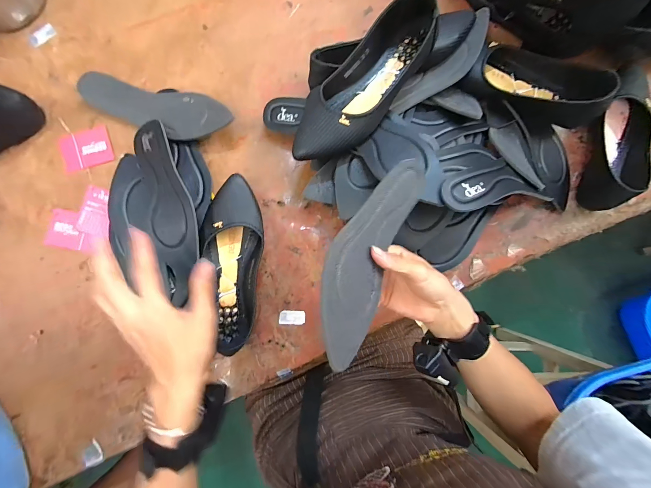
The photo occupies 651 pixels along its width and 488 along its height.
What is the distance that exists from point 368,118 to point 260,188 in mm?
194

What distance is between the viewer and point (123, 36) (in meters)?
0.441

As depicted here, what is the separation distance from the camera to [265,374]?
425 mm

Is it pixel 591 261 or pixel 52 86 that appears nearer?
pixel 52 86

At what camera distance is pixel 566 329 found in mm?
1092

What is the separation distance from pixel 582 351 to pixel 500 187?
1137 mm

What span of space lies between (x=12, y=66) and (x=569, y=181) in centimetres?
89.8

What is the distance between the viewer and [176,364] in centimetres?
27.3

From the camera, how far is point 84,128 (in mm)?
433

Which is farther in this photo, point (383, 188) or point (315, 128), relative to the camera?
point (315, 128)

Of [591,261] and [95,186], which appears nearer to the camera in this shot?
[95,186]

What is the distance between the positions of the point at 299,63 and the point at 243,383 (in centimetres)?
51.7

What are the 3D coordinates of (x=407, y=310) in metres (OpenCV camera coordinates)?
(0.097, 0.079, 0.331)

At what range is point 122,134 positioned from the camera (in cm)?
43.3

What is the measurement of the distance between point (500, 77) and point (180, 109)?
50.4 cm

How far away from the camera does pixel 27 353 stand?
0.411 metres

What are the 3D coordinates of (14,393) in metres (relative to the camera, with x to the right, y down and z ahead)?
(-0.454, 0.219, 0.408)

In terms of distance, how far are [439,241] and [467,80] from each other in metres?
0.250

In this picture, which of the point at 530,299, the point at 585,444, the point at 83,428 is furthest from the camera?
the point at 530,299

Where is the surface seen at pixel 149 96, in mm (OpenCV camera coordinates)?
(-274, -229, 434)

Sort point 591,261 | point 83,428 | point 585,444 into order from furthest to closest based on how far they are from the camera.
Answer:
1. point 591,261
2. point 83,428
3. point 585,444

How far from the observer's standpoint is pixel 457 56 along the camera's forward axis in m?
0.413

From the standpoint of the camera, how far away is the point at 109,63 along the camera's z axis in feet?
1.425
